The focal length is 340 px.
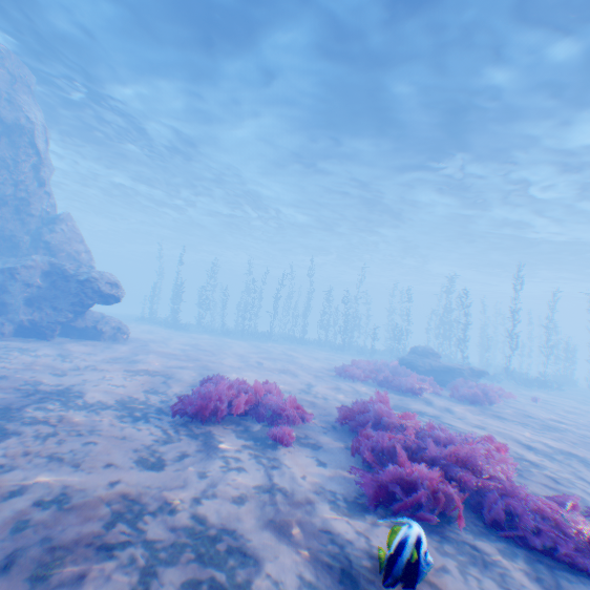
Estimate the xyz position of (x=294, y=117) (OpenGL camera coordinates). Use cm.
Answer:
(-6, 943, -1767)

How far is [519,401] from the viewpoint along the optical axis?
15.0m

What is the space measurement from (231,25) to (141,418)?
46.0 feet

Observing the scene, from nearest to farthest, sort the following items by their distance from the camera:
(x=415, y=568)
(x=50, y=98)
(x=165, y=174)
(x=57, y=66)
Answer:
(x=415, y=568) < (x=57, y=66) < (x=50, y=98) < (x=165, y=174)

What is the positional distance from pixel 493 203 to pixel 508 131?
949cm

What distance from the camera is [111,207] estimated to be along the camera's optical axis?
40308mm

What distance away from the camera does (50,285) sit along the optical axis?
1297 centimetres

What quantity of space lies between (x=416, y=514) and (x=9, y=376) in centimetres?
826

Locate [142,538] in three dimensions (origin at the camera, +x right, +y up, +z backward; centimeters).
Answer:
(-134, -211, -290)

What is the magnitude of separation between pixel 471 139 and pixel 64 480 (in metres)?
21.0

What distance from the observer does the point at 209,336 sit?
82.9 ft

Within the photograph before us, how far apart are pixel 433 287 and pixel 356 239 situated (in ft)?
114

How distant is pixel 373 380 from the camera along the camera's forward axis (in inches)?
547

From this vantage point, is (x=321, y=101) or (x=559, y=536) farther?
(x=321, y=101)

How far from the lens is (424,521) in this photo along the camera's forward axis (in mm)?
3939

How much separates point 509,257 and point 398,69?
33182 mm

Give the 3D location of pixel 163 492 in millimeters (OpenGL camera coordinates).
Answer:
(-1446, -2160, -3640)

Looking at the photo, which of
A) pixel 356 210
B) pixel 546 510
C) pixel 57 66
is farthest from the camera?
pixel 356 210

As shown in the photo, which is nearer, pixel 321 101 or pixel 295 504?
pixel 295 504

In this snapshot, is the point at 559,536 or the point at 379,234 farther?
the point at 379,234

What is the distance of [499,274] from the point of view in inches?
1926

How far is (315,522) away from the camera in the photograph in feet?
11.7

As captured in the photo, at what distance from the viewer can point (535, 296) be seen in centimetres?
6308
